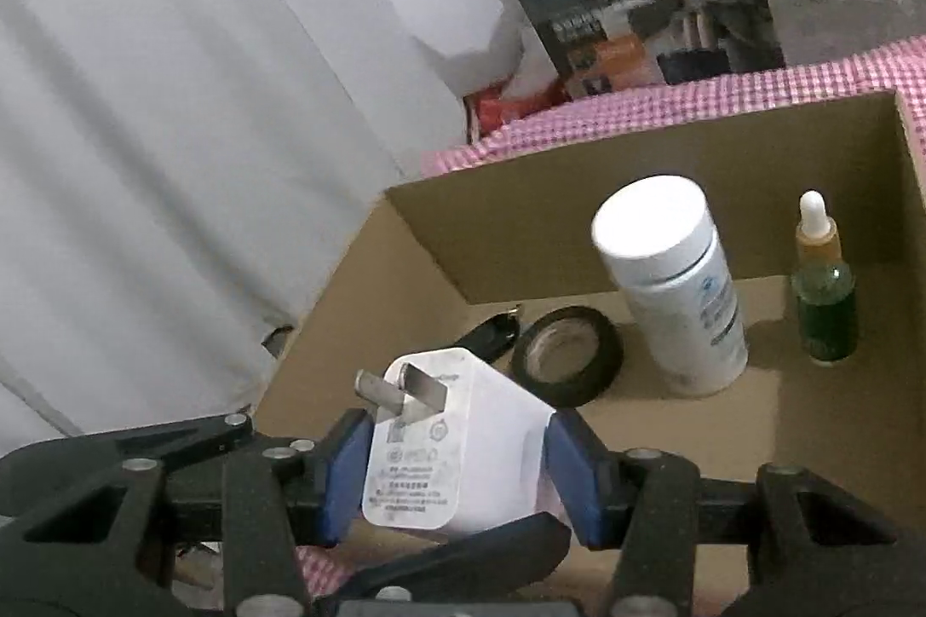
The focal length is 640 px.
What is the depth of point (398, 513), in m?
0.121
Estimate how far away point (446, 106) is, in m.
1.511
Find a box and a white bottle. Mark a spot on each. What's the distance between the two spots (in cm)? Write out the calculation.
Box: pixel (450, 250), depth ~ 41.9 cm
White bottle: pixel (653, 233), depth ~ 25.2 cm
Gap in the image plane ~ 8.7 cm
Depth gap = 41.9 - 25.2 = 16.7 cm
Straight-line distance = sqrt(gap in the image plane**2 + depth gap**2) = sqrt(8.7**2 + 16.7**2) = 18.8 cm
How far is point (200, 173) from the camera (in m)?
1.212
